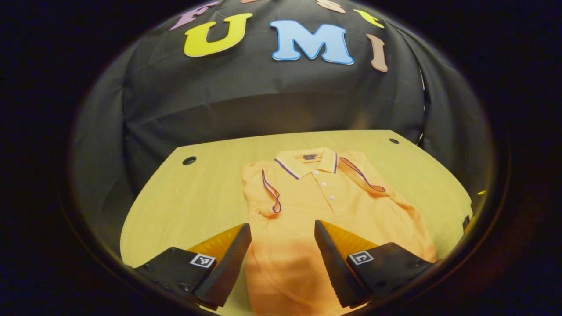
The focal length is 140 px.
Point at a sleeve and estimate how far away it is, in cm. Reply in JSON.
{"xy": [262, 194], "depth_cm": 27.1}
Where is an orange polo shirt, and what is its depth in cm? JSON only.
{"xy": [317, 184], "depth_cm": 29.6}
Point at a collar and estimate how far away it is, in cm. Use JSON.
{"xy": [287, 159], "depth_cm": 38.2}
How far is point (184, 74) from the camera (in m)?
0.381
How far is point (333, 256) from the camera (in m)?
0.072
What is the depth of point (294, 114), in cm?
55.0
